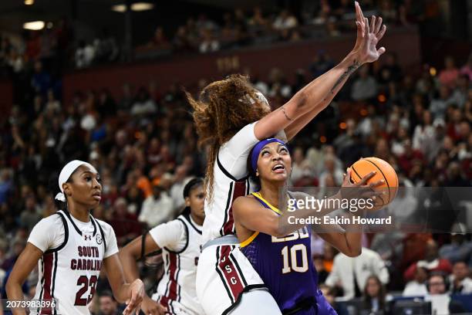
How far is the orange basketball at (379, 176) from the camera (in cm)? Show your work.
Opposite edges: (359, 159), (392, 200)
Actual span ≈ 28.3 cm
Span in pixels = sqrt((392 - 359)^2 + (200 - 159)^2) = 53 px
Focal length ≈ 870 px
Depth = focal length * actual span / span in pixels = 870 * 28.3 / 53 = 464.5 cm
